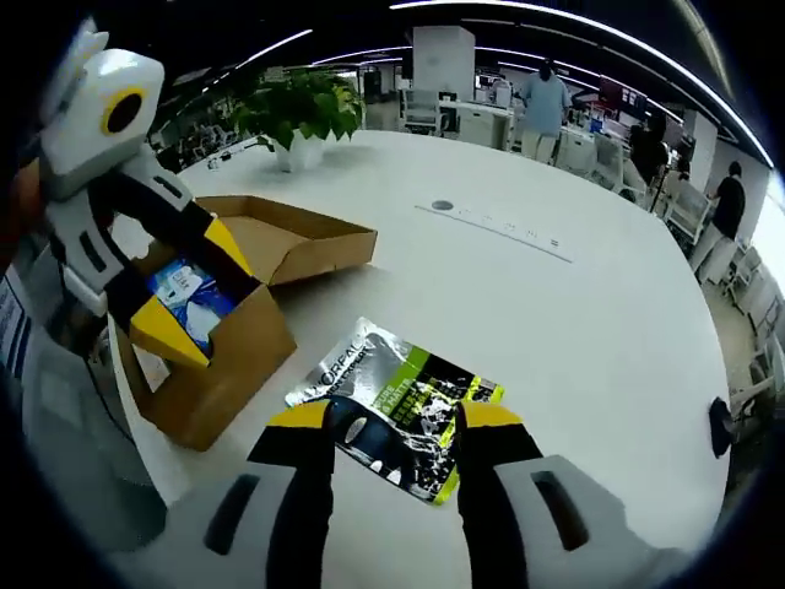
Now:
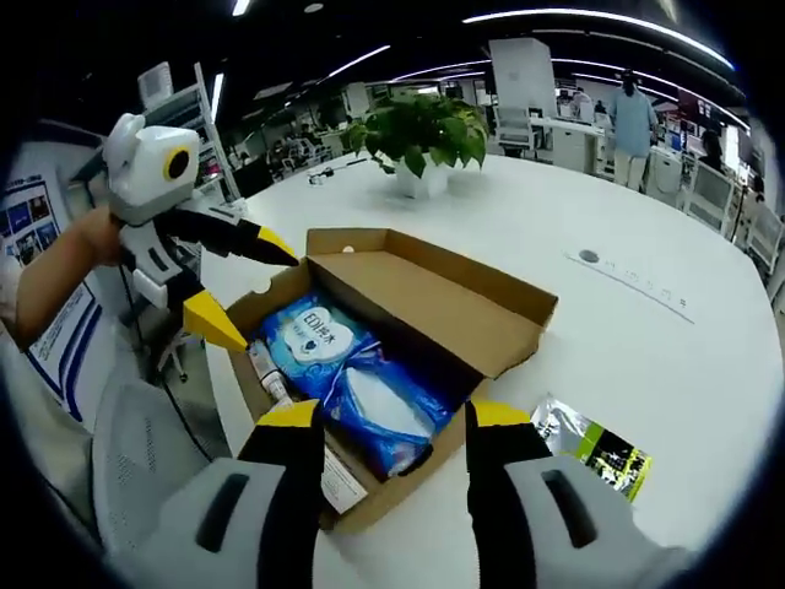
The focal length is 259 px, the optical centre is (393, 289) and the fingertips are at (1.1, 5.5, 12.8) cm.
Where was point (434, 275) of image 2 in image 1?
[280, 230]
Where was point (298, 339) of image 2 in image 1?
[165, 292]
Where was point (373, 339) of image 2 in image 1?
[211, 279]
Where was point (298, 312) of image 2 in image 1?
[170, 273]
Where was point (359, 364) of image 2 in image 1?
[196, 298]
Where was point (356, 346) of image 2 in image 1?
[198, 286]
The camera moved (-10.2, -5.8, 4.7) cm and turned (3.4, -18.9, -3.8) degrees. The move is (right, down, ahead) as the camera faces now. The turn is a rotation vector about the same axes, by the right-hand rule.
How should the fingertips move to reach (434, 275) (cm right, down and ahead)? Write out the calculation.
In image 1: (280, 230)
Lens distortion: too large to triangulate
Depth by eye ≈ 36.6 cm
Right of the camera = (x − centre x) × depth / focal length = (434 − 393) × 36.6 / 259 = 5.8 cm
Down from the camera = (y − centre y) × depth / focal length = (275 − 289) × 36.6 / 259 = -2.0 cm
From the fingertips = (right, down, depth) − fingertips = (5.8, -2.0, 36.6) − (1.1, 5.5, 12.8) = (4.7, -7.5, 23.8) cm
Is that point where the fingertips would close? no
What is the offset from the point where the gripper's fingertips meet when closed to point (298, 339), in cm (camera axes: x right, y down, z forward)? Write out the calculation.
In image 1: (165, 292)
Lens distortion: too large to triangulate
Depth by eye ≈ 30.0 cm
Right of the camera ≈ -11.7 cm
Down from the camera ≈ 6.1 cm
From the fingertips = (right, down, depth) − fingertips = (-11.7, 6.1, 30.0) − (1.1, 5.5, 12.8) = (-12.8, 0.6, 17.2) cm
Is that point where the fingertips would close? no
